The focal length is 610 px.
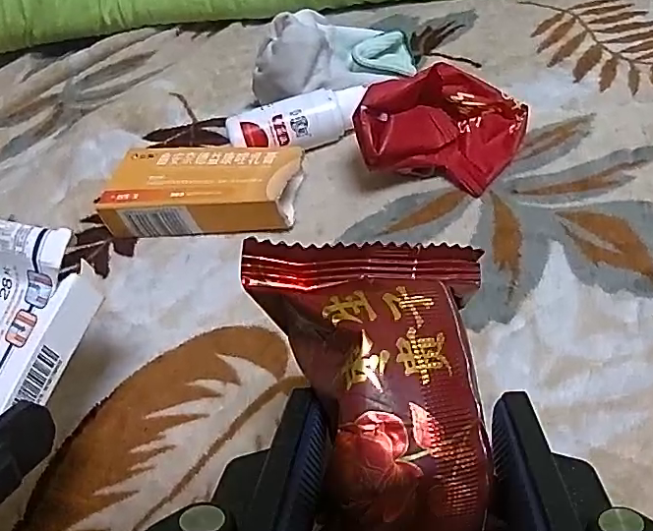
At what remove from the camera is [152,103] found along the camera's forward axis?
378 millimetres

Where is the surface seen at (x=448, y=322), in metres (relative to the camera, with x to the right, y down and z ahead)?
(0.022, 0.010, 0.109)

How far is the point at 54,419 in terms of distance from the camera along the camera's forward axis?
8.86 inches

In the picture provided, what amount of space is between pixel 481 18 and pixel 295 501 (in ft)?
1.318

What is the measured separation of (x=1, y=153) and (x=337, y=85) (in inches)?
10.99

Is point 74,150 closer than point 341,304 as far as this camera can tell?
No

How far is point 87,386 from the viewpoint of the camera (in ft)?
0.774

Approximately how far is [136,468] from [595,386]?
0.162 m

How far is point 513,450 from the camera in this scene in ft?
0.318

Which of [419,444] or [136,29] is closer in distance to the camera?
[419,444]

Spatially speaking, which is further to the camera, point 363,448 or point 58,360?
point 58,360

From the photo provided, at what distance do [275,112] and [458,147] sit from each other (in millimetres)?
98

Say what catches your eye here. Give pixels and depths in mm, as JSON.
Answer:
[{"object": "red snack packet", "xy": [389, 405], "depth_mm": 99}]

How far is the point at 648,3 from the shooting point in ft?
1.237

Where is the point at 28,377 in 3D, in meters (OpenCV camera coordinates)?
(-0.091, 0.034, 0.165)

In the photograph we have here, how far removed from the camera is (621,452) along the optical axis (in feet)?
0.532

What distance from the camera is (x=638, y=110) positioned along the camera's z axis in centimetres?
28.6

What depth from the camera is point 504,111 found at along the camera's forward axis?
278mm
